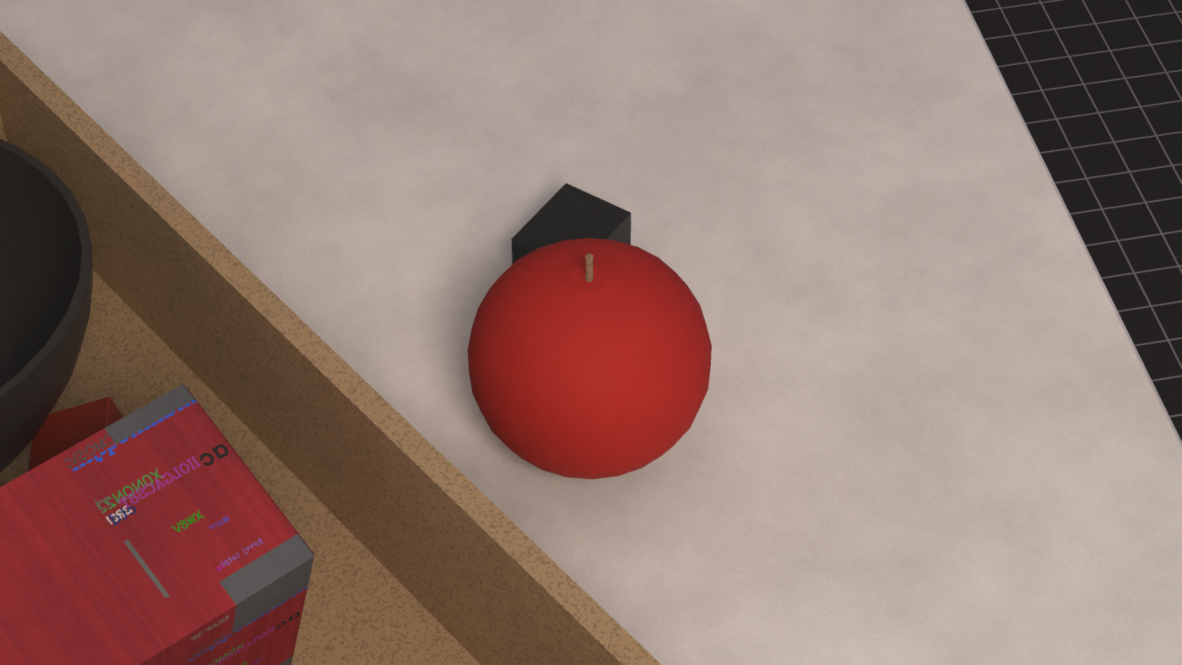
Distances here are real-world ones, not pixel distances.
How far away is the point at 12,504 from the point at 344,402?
0.382 feet

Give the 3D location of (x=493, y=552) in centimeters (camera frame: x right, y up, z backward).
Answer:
(-2.8, -6.4, -72.7)

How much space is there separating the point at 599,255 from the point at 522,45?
20.6 centimetres

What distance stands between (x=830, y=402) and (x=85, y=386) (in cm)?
25.6

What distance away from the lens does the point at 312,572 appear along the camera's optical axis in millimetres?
805

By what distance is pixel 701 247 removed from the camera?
910mm

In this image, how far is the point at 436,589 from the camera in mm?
778

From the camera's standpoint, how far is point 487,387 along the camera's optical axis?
80.2cm

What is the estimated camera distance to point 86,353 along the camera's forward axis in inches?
34.28

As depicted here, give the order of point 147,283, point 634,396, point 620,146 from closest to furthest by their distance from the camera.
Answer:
point 634,396 → point 147,283 → point 620,146

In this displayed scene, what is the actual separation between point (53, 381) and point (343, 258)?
7.68 inches

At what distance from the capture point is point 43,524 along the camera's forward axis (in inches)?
26.99

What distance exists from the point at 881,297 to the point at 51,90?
0.299 metres

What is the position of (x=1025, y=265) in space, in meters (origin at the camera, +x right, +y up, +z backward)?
(0.157, 0.024, -0.903)

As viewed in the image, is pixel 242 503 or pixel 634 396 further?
pixel 634 396

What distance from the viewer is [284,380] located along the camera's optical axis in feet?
2.613

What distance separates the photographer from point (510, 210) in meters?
0.924

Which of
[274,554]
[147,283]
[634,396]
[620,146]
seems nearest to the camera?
[274,554]

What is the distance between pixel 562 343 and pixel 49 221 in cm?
16.7

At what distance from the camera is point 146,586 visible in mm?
682

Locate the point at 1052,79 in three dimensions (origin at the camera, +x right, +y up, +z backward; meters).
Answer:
(0.417, 0.228, -2.261)

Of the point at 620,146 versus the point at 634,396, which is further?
the point at 620,146
